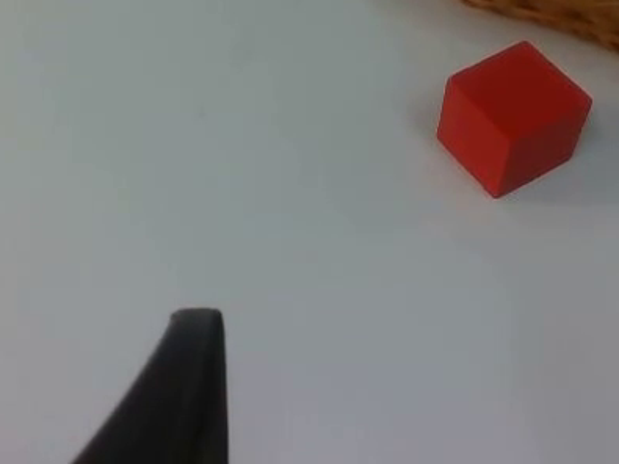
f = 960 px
object width the red cube (m) = 0.065
the red cube camera distance (m) = 0.454
